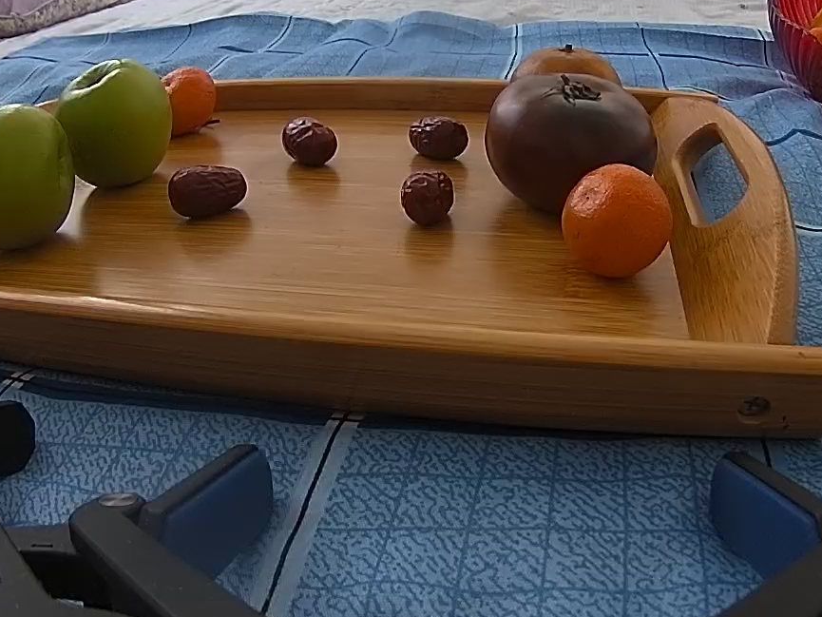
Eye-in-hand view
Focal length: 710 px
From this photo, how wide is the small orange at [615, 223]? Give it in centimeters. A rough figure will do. That'd be about 3 cm.
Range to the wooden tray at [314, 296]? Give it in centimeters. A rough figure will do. Somewhere near 22 cm.
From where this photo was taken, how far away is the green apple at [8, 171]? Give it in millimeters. Around 223 mm.
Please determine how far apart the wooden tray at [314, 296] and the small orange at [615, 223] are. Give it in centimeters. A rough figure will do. Roughly 10 cm in a straight line.
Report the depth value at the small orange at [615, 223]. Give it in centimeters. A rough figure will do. It's about 21 cm away.
